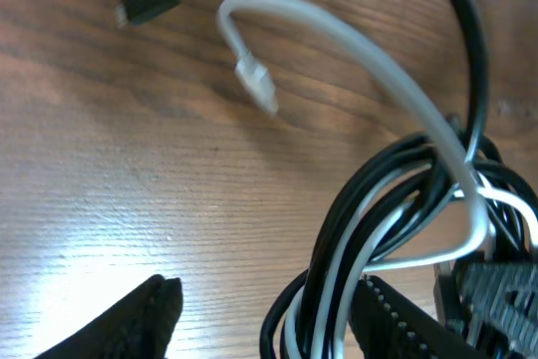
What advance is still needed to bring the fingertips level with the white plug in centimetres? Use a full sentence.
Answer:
The remaining forward travel before the fingers are even with the white plug is 13.9 cm.
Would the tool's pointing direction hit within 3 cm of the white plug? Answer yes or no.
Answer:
No.
